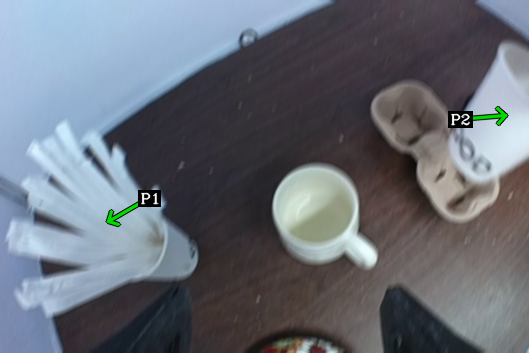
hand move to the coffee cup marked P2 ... Right: 166 mm, up: 35 mm, forward: 115 mm
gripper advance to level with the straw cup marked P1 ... 155 mm
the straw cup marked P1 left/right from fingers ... Left: 192 mm
